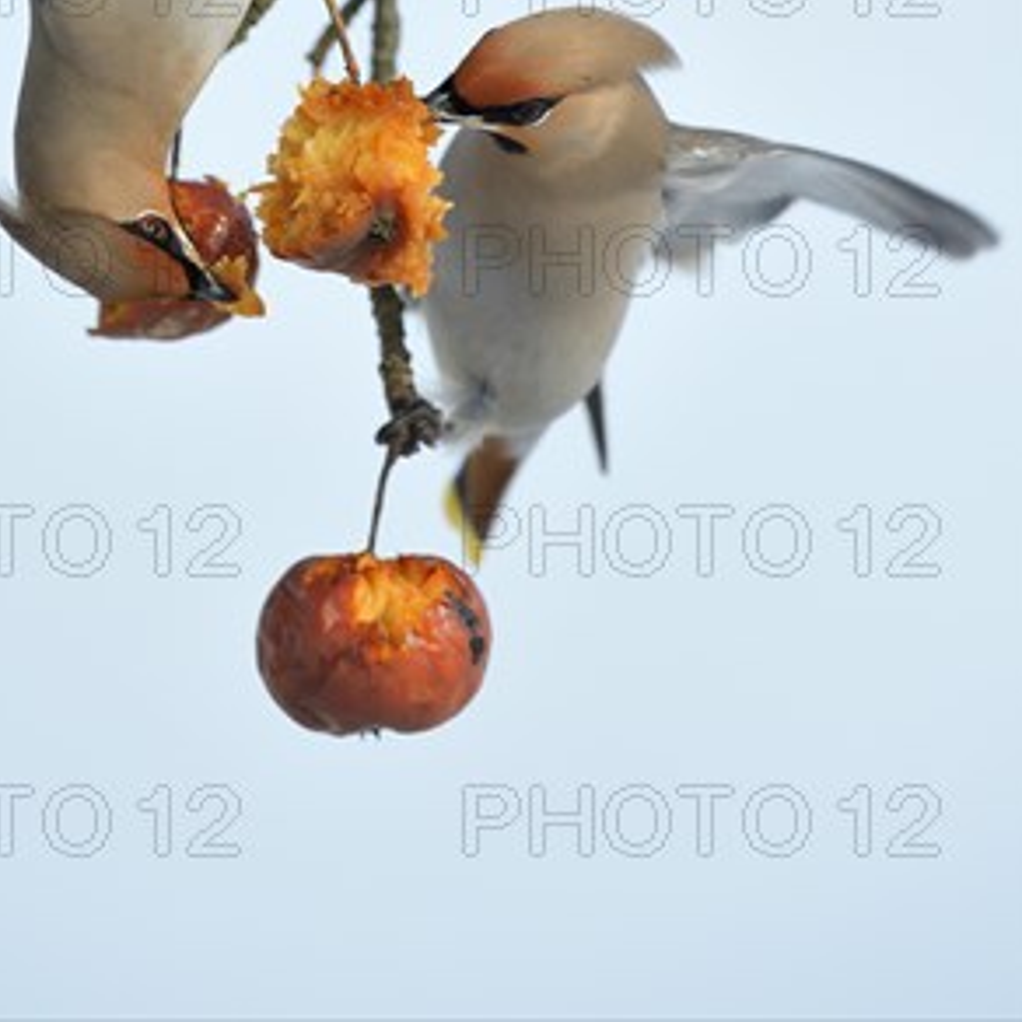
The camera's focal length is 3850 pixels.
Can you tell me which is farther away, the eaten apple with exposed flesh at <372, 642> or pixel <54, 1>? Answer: pixel <54, 1>
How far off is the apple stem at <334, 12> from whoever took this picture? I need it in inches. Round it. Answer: 32 inches
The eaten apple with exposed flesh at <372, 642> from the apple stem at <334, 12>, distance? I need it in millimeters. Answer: 140 millimeters
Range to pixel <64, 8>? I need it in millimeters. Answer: 976 millimeters
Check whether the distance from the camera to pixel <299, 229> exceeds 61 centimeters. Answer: yes
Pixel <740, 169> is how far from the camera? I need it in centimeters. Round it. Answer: 102 centimeters
